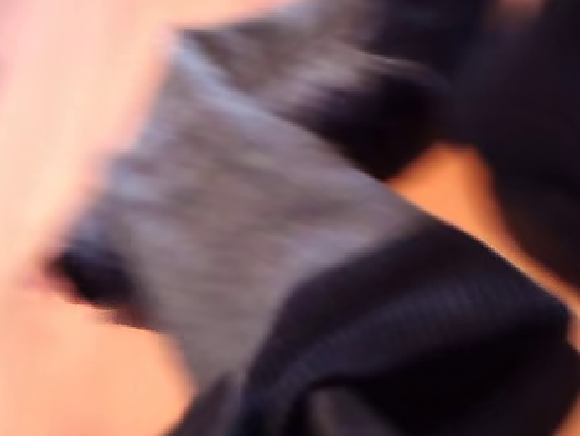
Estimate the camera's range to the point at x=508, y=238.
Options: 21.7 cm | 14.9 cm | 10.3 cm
14.9 cm
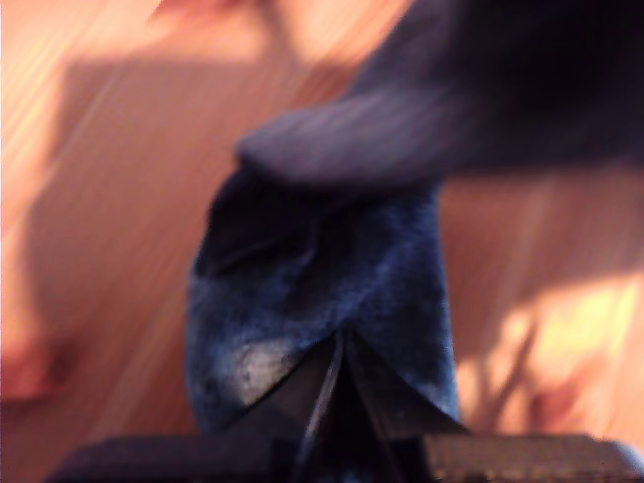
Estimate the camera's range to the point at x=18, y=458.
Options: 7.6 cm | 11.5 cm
11.5 cm
